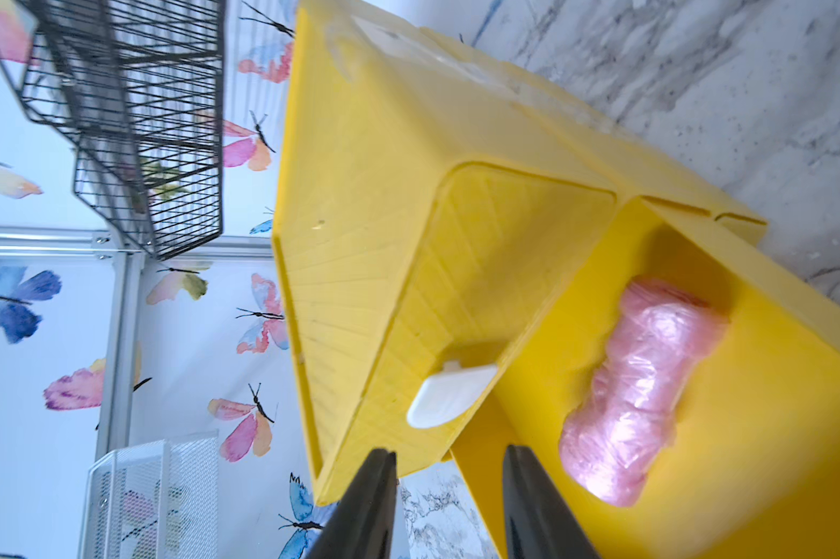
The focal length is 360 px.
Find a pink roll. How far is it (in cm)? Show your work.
Pixel: (617, 430)
Opposite edges: (588, 490), (683, 292)
Size in pixels = √((683 - 588)² + (490 - 292)²) = 220 px
Real size ≈ 10.0 cm
Depth = focal length × real size / size in pixels = 360 × 10.0 / 220 = 16.4 cm
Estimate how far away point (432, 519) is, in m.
0.520
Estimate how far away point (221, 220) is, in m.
0.400
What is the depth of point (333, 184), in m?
0.165
